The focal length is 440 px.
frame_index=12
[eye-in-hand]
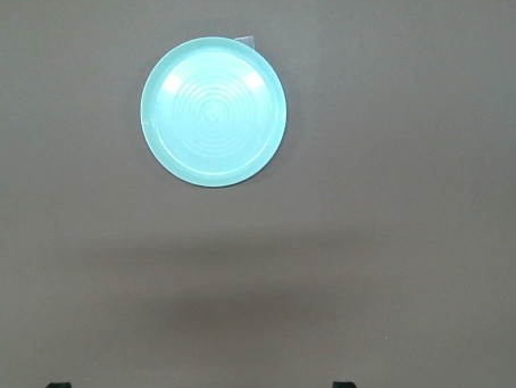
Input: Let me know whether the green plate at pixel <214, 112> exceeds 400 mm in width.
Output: Nope.
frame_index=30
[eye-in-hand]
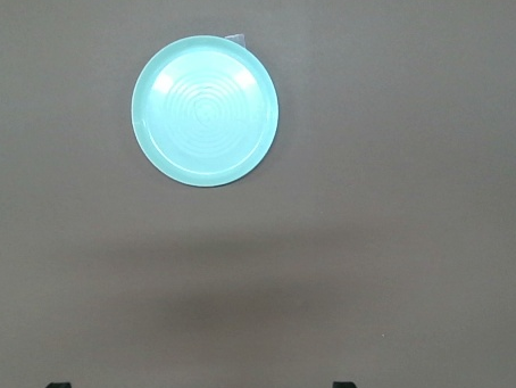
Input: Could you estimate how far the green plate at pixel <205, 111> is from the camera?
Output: The green plate at pixel <205, 111> appears at a camera distance of 564 mm.
